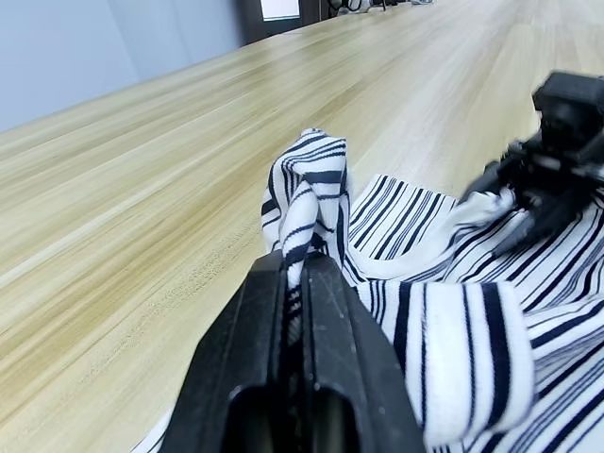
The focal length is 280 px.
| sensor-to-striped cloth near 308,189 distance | 96 mm |
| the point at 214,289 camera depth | 218 mm |
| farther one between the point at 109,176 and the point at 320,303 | the point at 109,176 |
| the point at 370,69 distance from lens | 634 mm |
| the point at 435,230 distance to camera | 229 mm |
